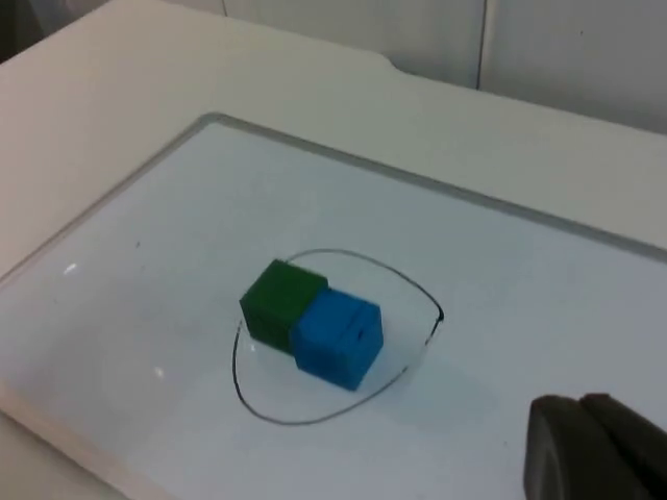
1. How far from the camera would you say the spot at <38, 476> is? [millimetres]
It's 445 millimetres away.
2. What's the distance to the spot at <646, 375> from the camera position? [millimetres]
457 millimetres, roughly.
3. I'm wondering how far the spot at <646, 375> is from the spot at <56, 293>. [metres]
Around 0.482 metres.
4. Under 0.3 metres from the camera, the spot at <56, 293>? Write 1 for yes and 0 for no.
0
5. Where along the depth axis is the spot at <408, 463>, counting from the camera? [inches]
Depth: 16.8 inches.
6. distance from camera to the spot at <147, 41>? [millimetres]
887 millimetres from the camera.
